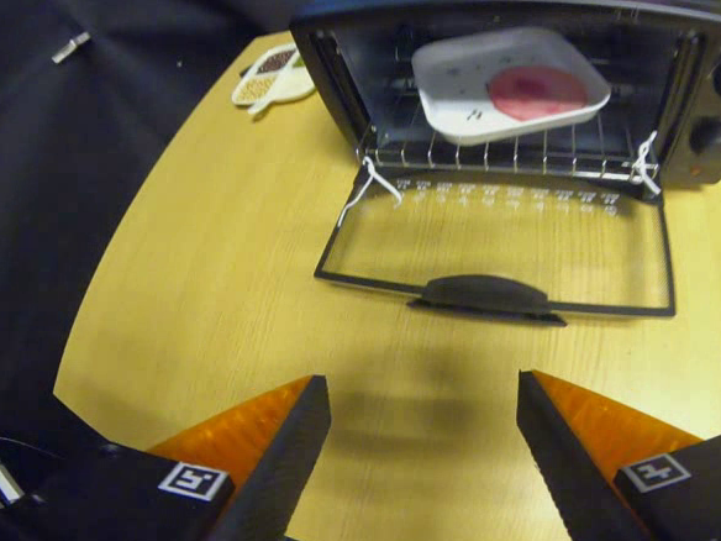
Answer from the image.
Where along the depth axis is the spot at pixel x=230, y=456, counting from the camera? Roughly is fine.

Maybe 10 cm.

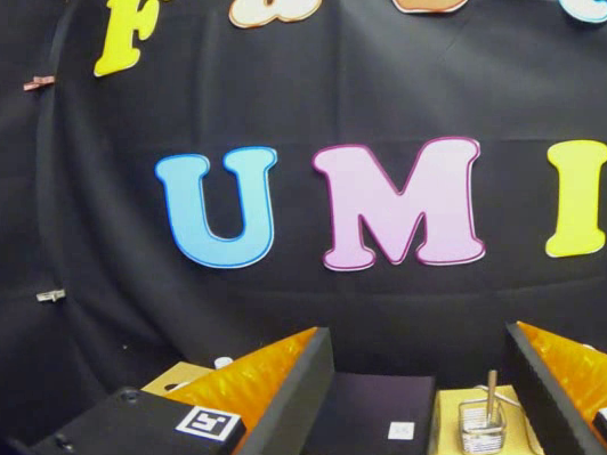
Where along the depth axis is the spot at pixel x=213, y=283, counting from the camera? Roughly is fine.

Maybe 98 cm.

